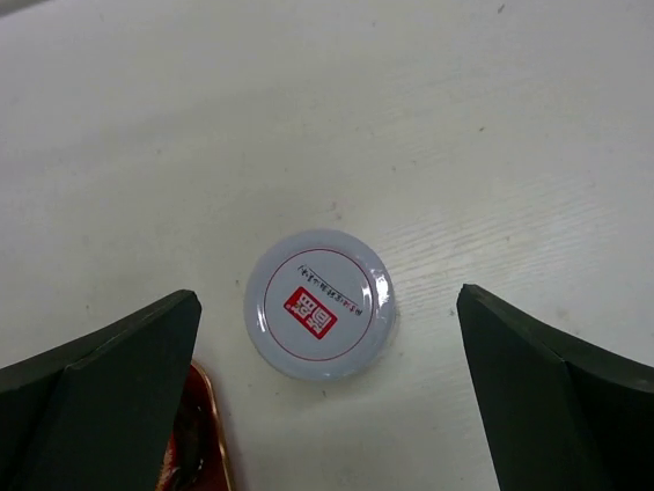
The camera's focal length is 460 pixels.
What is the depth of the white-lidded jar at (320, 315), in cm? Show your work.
True size ≈ 6.0 cm
Edge pixels: (320, 229), (320, 380)
Size in the image = 380 - 229 = 151 px
Distance from the camera = focal length * true size / size in the image = 460 * 6.0 / 151 = 18.3 cm
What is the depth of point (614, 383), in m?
0.068
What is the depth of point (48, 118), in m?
0.338
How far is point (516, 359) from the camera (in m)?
0.099
